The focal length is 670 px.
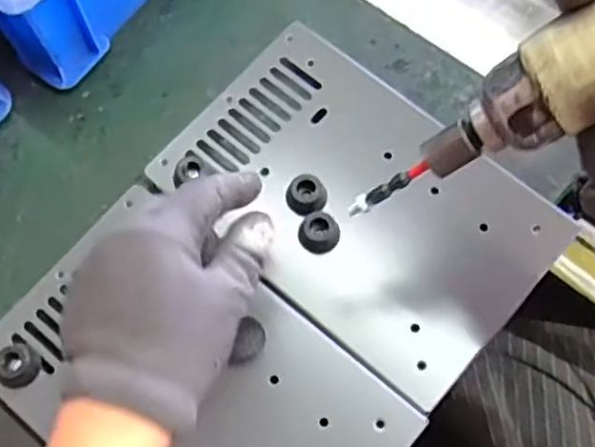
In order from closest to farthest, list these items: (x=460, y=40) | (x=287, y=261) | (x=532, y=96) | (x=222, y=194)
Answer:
1. (x=532, y=96)
2. (x=222, y=194)
3. (x=287, y=261)
4. (x=460, y=40)

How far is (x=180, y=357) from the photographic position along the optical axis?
278mm

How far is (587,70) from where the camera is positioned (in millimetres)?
248

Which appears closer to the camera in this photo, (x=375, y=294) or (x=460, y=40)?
(x=375, y=294)

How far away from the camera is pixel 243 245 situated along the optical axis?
321mm

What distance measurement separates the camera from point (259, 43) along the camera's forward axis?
48.0 centimetres

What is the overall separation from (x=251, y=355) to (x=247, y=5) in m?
0.257

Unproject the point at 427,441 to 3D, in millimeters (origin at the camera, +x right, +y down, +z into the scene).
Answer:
(112, 189, 564)

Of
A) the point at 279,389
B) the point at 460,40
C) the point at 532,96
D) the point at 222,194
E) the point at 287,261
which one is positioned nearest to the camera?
the point at 532,96

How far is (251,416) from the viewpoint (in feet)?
1.202

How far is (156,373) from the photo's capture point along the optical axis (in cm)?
27.3

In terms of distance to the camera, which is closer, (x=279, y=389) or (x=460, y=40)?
(x=279, y=389)

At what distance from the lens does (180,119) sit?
0.459 m

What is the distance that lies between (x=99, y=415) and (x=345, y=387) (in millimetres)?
151

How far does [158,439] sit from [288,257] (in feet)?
0.547

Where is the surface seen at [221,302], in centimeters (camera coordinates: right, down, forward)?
(-3.4, 3.6, 29.4)

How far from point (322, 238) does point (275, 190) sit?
0.047 meters

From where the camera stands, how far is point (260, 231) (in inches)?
12.95

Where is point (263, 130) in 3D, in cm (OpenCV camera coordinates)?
(-2.3, -5.8, 44.0)

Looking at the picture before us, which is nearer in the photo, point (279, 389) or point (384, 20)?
point (279, 389)

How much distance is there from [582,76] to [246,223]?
6.33 inches

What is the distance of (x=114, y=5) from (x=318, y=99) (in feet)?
0.504

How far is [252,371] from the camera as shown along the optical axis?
374 millimetres
